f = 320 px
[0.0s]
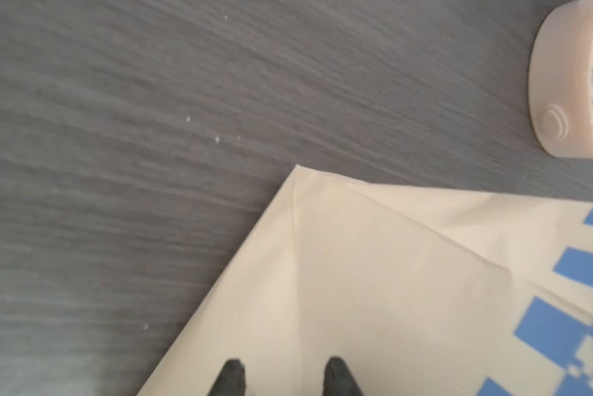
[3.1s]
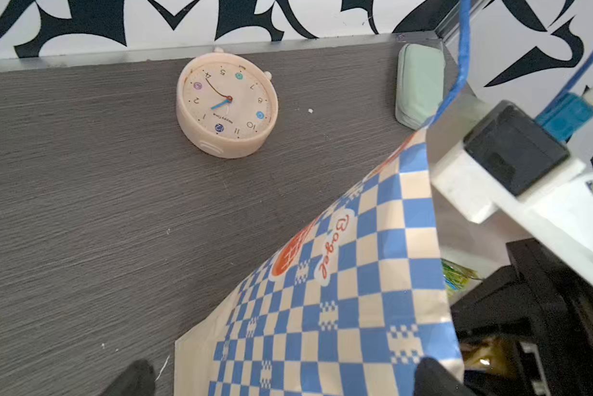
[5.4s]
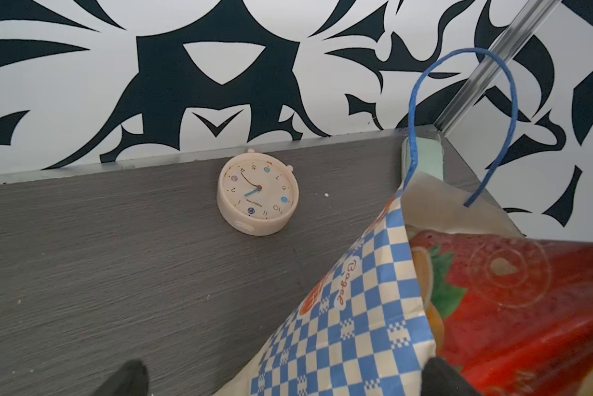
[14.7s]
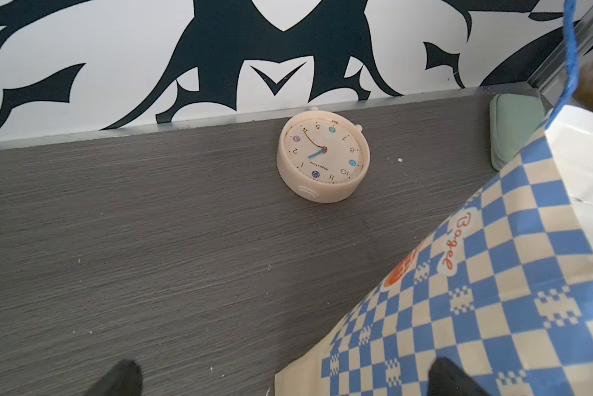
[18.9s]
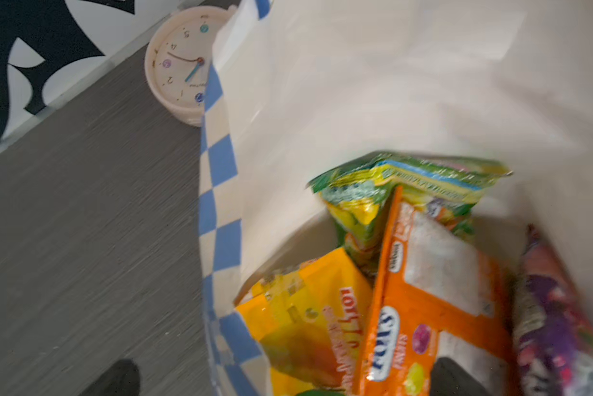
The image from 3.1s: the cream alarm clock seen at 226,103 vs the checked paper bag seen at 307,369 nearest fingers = checked paper bag
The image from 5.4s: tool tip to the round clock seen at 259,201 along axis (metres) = 0.368
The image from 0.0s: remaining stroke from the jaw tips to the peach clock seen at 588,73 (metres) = 0.180
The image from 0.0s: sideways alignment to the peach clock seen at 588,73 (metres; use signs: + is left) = -0.224
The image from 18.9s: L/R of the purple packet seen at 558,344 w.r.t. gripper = right
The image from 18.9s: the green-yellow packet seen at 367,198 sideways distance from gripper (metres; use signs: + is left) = -0.068
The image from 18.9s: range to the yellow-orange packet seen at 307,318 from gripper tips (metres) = 0.172
